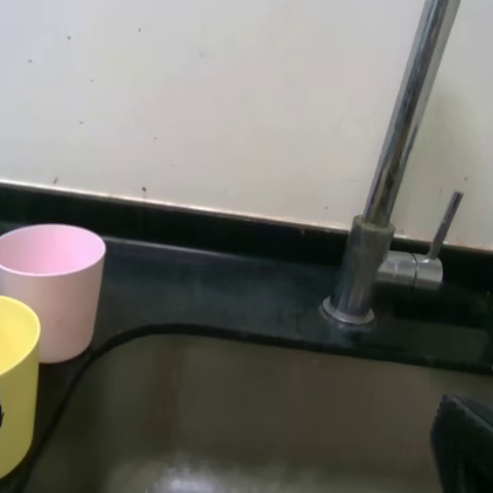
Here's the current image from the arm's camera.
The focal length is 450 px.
Q1. Should I advise someone starting from the faucet at x=396, y=165 to search to the left in the image for the pink cup at x=49, y=289?
1. yes 2. no
A1. 1.

Q2. If a finger tracing straight across the picture must touch the faucet at x=396, y=165 before the pink cup at x=49, y=289, does it start from the right or left?
1. right 2. left
A2. 1.

